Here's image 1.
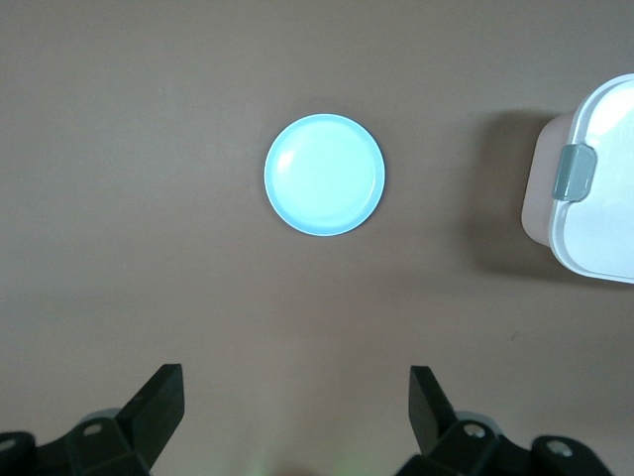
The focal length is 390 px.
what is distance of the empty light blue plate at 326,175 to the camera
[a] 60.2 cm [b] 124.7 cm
a
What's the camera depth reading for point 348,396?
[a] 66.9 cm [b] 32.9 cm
a
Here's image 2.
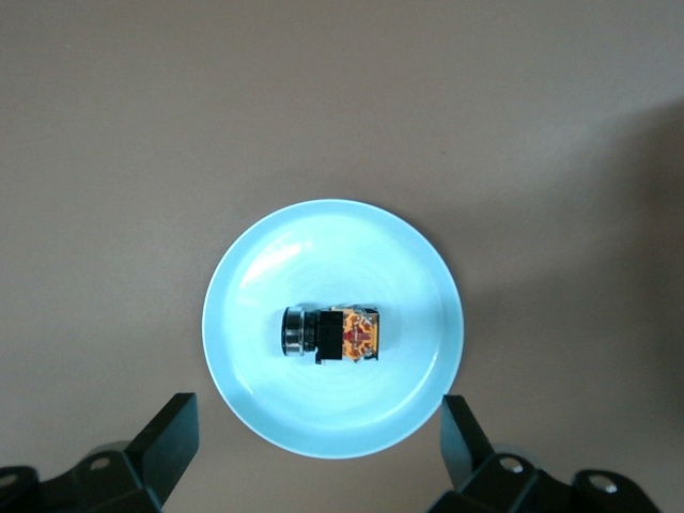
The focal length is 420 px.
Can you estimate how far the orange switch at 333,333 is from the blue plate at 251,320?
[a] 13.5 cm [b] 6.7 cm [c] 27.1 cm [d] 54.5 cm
b
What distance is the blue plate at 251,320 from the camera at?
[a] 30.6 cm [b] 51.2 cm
a
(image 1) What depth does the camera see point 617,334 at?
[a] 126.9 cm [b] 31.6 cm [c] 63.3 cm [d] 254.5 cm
c
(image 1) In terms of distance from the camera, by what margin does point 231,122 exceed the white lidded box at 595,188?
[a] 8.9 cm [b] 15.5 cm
b
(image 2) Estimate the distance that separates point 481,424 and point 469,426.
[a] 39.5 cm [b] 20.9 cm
b
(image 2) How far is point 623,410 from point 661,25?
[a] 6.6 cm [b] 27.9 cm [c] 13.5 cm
b
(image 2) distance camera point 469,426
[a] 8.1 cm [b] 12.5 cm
b
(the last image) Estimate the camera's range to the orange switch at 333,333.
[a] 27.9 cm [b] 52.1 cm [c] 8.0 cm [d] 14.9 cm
a
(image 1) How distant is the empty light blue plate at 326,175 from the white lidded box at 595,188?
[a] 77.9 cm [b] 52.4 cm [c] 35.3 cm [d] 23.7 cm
c
